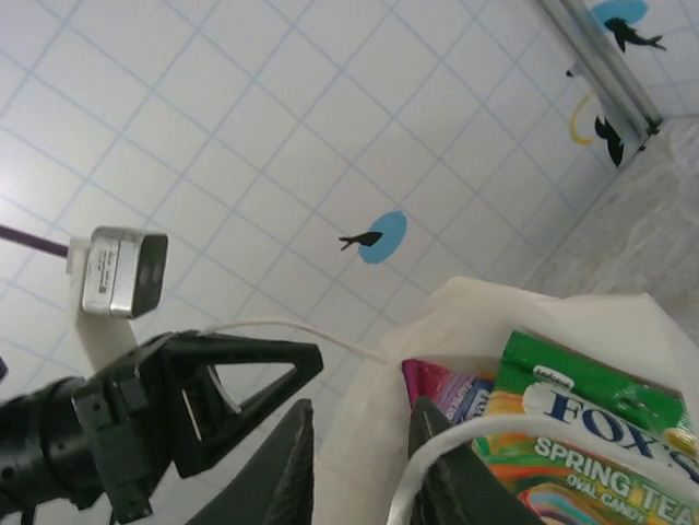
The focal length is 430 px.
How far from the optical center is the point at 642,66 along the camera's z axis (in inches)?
21.90

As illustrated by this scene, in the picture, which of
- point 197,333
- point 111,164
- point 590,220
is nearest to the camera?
point 197,333

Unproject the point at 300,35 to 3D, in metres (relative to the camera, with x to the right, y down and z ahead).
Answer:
(-0.062, -0.265, 0.496)

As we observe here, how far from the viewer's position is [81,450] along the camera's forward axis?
20.1 cm

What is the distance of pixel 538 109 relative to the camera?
597 mm

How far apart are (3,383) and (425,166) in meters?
0.600

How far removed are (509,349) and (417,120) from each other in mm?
376

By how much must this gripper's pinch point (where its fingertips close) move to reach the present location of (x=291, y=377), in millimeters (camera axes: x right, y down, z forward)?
(-36, 27, 137)

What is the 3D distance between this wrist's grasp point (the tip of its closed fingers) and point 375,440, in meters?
0.206

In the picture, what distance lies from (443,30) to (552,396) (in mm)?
466

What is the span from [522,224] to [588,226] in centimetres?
9.3

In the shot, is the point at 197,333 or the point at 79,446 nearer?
the point at 79,446

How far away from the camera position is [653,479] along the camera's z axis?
21.2cm

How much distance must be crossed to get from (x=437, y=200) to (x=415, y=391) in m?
0.368

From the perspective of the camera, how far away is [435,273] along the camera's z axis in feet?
2.060

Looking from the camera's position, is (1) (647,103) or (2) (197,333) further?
(1) (647,103)

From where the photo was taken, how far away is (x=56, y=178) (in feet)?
1.555

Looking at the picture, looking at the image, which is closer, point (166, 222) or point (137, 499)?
point (137, 499)

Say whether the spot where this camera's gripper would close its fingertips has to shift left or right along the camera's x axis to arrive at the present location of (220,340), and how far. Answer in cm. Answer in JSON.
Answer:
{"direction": "left", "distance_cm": 7.1}

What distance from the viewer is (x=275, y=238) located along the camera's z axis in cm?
55.6

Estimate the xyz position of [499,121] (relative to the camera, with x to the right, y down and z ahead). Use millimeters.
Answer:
(201, -195, 587)

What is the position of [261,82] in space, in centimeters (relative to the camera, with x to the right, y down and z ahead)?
(-10.8, -21.2, 50.0)

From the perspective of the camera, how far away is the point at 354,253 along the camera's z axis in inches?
23.15

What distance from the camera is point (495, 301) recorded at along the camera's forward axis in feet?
0.885

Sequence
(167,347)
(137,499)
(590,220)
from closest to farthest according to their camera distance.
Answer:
(137,499)
(167,347)
(590,220)

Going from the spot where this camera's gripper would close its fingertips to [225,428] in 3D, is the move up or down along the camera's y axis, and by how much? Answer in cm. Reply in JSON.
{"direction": "down", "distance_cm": 5.1}

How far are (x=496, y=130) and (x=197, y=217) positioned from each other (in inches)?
16.34
